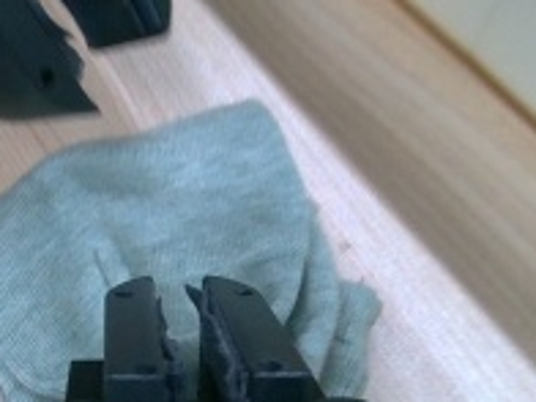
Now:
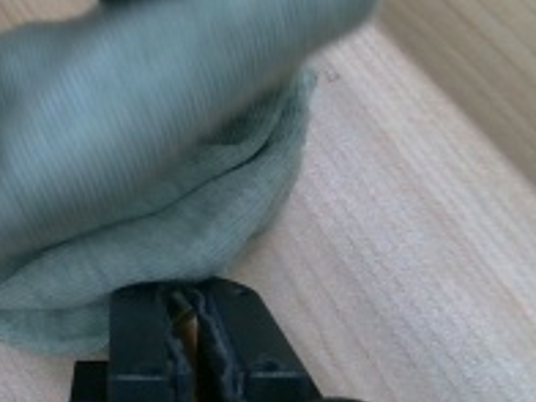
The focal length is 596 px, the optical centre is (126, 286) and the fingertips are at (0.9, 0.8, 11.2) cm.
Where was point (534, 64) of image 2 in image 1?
[519, 241]
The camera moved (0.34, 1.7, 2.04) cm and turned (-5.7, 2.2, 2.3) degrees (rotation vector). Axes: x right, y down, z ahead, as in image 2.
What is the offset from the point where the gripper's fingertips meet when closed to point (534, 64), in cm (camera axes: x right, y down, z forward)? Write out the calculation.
In image 1: (519, 241)
Lens distortion: small
With the camera's turn undone = (519, 241) rotated by (5.7, -2.2, -2.3) degrees = (489, 167)
Parallax in y = 167 - 64 = 103 px
Pixels from centre = 167 - 286 = -119 px
Depth = (focal length · move down - pixels from centre · move ahead) / parallax = (596 · 1.7 - (-119) · 2.04) / 103 = (1013.2 - (-242.76)) / 103 = 1255.96 / 103 = 12.2 cm
Right of the camera ≈ 8.5 cm
Down from the camera ≈ -4.6 cm
From the fingertips = (right, down, depth) - fingertips = (8.5, -4.6, 12.2) - (0.9, 0.8, 11.2) = (7.6, -5.4, 1.0) cm
Between the fingers? no
